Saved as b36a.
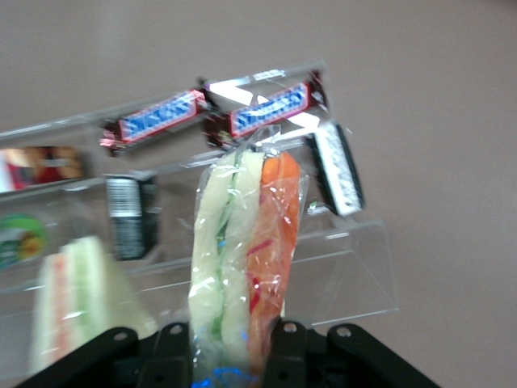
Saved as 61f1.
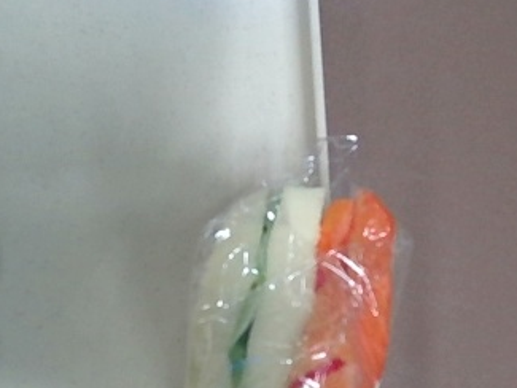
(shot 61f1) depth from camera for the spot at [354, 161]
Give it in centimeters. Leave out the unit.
21.6
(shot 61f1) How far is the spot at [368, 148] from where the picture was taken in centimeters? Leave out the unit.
21.7
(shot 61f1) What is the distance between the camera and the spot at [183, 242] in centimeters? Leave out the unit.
20.5
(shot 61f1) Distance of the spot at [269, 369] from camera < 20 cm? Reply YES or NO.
YES
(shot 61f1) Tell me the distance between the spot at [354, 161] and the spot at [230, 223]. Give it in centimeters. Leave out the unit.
8.0
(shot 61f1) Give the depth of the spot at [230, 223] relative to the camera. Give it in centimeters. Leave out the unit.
14.9
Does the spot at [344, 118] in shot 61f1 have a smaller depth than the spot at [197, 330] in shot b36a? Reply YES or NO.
NO
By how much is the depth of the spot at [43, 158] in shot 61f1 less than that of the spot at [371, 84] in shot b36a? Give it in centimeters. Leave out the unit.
17.6
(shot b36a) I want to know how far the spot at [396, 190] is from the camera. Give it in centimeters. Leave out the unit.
39.1
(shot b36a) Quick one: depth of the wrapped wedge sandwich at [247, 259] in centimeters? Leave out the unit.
12.6
